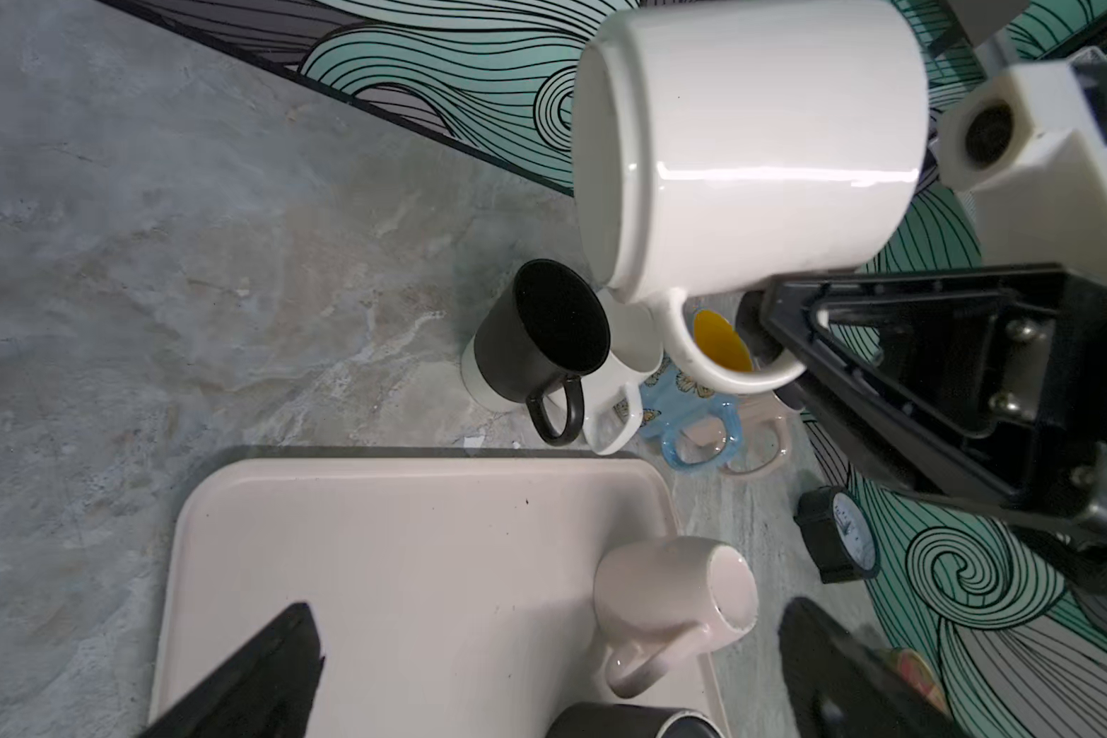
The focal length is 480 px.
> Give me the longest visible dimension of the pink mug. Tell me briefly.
close to 5.0 inches
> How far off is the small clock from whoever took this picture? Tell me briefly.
Looks like 22.2 inches.
